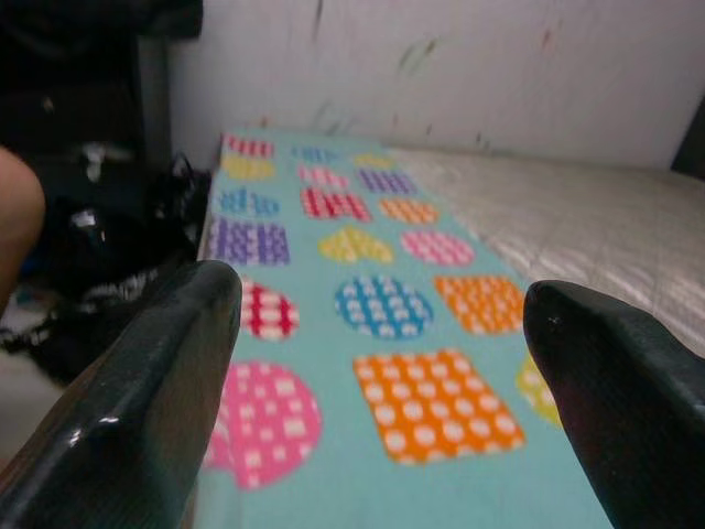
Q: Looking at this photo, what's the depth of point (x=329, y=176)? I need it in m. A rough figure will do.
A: The depth is 1.05 metres.
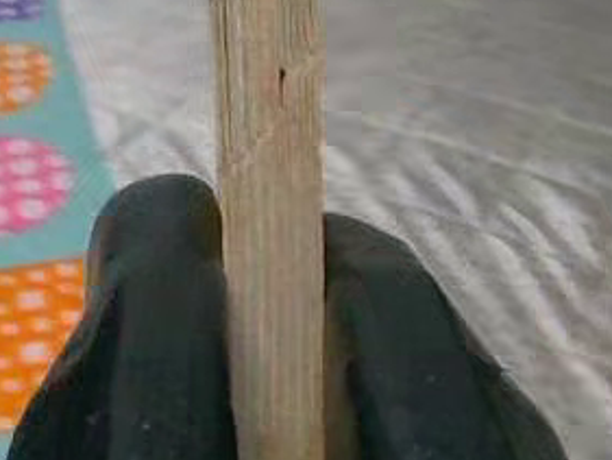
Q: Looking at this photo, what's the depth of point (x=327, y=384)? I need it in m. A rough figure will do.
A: The depth is 0.07 metres.
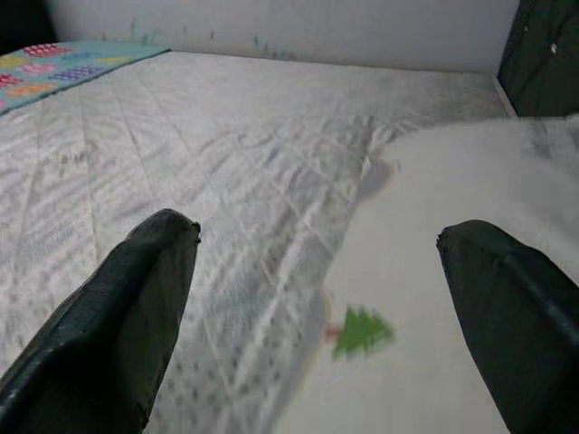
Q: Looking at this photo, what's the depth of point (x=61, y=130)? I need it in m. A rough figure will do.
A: The depth is 0.88 metres.
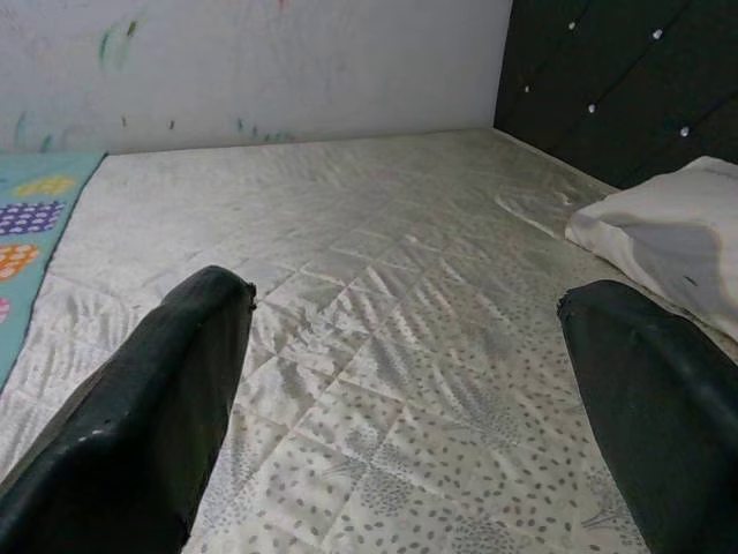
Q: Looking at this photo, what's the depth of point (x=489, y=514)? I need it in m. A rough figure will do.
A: The depth is 0.46 metres.
